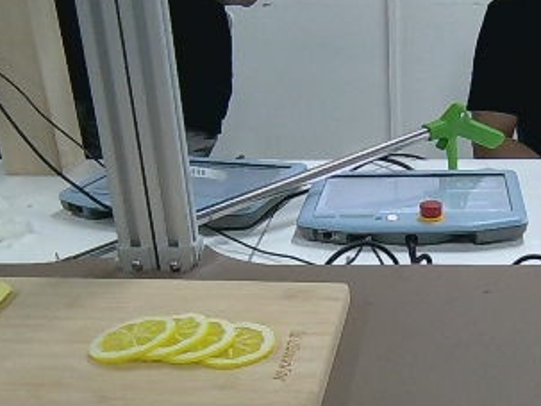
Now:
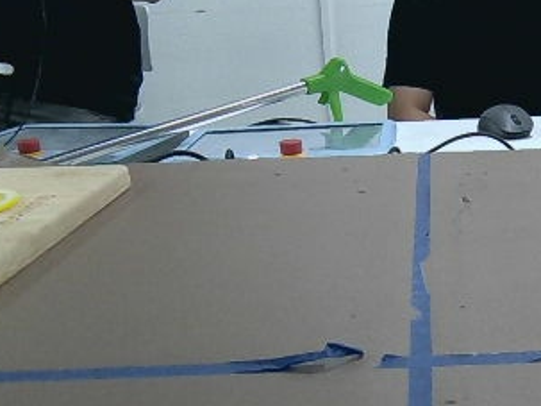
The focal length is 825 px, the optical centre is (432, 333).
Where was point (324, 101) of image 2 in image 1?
[442, 145]
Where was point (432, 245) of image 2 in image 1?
out of view
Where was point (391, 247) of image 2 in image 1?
out of view
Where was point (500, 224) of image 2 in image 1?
out of view
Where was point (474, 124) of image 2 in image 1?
out of view
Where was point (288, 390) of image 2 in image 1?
out of view
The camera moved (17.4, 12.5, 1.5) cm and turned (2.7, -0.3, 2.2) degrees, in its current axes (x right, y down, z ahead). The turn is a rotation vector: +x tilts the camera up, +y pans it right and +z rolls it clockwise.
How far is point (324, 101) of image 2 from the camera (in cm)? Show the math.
In image 1: (442, 145)
Lens distortion: small
Corrected for the turn = (442, 145) rotated by (-2.7, 0.3, -2.2) degrees = (440, 185)
Parallax in x = 440 - 324 = 116 px
Pixels from centre = 440 - 432 = 8 px
Depth = (focal length × move right - pixels from centre × move ahead) / parallax = (825 × 17.4 - 8 × 1.5) / 116 = (14355 - 12) / 116 = 14343 / 116 = 123.6 cm
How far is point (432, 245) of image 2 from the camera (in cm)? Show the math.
In image 1: out of view, so can't triangulate
Depth by eye ≈ 50.6 cm
